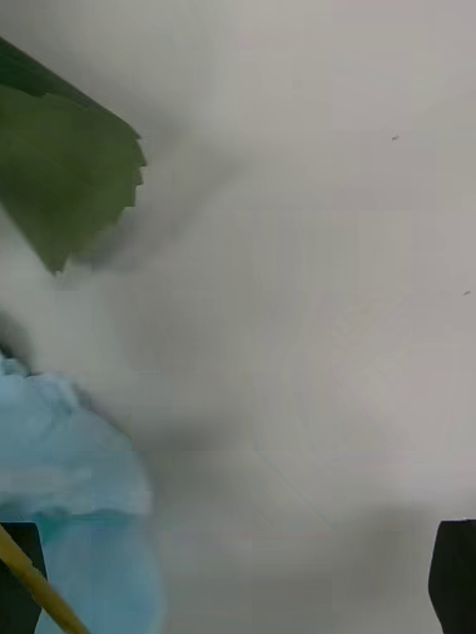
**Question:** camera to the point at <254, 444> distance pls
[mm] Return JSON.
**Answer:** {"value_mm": 132}

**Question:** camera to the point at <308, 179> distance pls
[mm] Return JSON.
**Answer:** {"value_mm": 109}

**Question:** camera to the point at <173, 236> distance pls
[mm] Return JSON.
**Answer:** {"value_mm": 120}

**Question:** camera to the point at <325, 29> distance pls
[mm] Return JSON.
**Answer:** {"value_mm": 99}

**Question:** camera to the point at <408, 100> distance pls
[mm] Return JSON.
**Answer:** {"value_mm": 100}

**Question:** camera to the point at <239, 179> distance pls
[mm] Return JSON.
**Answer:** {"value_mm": 113}

